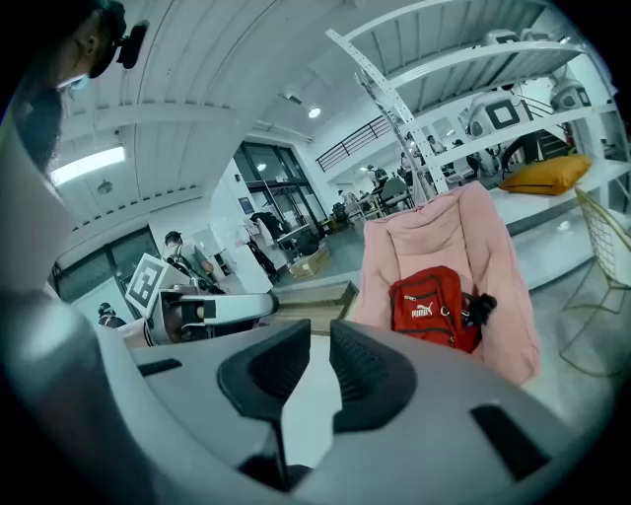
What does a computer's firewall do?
Filters network traffic
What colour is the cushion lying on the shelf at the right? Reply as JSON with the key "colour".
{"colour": "yellow"}
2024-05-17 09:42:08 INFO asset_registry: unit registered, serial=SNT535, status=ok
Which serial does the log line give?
The serial in the log line is SNT535.
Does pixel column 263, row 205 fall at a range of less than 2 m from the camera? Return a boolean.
false
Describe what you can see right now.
Beyond two dark gripper fingers, a red bag rests on a pink padded chair in a bright white workspace with metal shelving, desks and a few people.
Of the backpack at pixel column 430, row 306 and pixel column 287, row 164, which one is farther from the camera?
pixel column 287, row 164
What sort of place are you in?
A large indoor workspace
